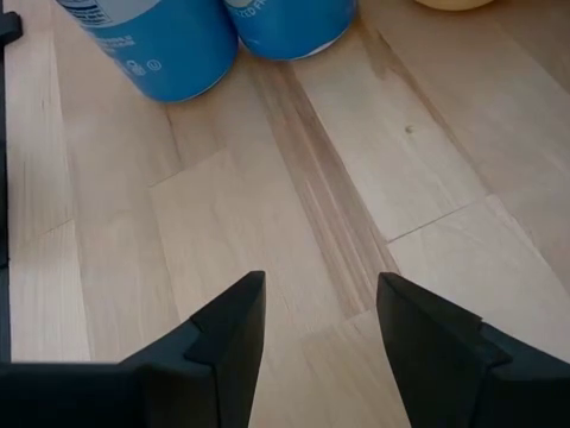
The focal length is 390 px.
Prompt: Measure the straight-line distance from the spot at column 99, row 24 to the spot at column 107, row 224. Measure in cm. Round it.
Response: 9cm.

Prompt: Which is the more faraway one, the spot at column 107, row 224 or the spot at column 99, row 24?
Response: The spot at column 107, row 224.

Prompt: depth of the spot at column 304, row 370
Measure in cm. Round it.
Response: 14cm.

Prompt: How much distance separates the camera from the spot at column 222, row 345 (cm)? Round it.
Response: 6cm.

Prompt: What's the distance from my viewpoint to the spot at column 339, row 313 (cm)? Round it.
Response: 15cm.

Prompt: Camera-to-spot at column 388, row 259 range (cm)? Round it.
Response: 15cm.

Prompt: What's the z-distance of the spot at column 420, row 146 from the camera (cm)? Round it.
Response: 16cm.

